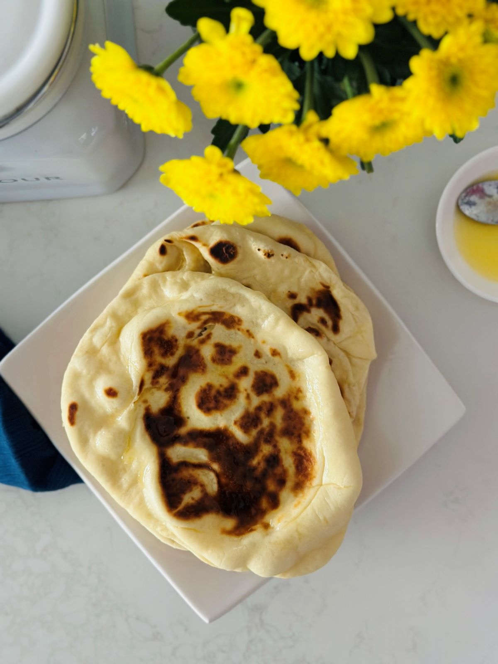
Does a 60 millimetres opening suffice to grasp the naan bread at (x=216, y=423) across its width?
no
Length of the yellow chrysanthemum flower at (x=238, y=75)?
56 millimetres
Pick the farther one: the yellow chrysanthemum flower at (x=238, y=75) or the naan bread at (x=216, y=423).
the naan bread
